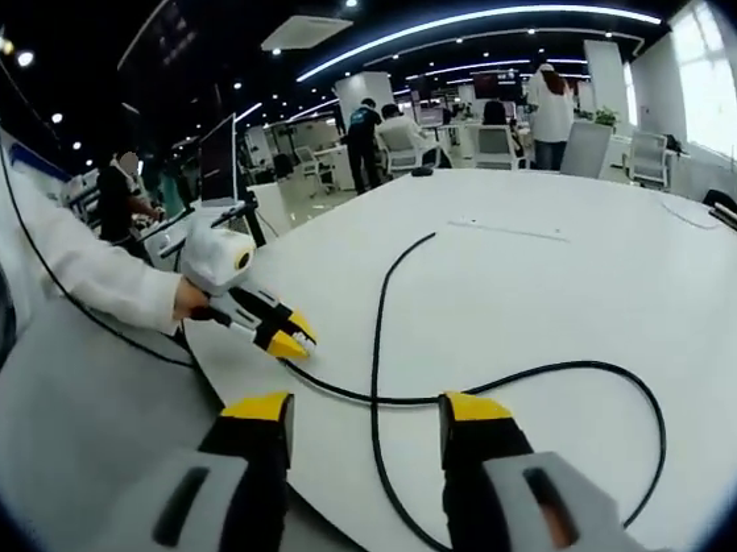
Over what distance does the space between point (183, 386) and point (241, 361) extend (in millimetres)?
99

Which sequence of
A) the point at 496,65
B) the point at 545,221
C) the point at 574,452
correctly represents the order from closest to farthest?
the point at 574,452 < the point at 545,221 < the point at 496,65

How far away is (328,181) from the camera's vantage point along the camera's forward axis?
14.627ft

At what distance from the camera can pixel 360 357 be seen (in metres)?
0.328

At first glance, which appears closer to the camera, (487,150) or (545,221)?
(545,221)

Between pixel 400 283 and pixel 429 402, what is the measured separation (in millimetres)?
230

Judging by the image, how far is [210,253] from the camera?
263mm

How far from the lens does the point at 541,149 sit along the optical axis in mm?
1867

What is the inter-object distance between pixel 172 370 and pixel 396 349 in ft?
1.048

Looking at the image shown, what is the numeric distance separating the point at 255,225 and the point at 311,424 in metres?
0.725

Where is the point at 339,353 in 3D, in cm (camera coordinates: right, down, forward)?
(-3.7, 9.9, 34.2)

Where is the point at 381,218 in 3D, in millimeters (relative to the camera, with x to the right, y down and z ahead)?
(36, -157, 742)

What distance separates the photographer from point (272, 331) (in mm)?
305

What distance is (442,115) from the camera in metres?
2.960

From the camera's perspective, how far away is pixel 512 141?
1.845 m

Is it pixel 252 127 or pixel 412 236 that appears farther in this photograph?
pixel 252 127

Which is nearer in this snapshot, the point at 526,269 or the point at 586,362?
the point at 586,362

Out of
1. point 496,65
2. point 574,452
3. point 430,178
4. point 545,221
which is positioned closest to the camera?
point 574,452

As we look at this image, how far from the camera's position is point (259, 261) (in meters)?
0.678

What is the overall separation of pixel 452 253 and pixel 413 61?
19.636 feet

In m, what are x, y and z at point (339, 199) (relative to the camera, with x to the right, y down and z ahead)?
(-0.421, -1.107, 3.909)

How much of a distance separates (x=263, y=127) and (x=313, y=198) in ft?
6.766

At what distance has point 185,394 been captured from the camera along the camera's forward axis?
0.289 meters
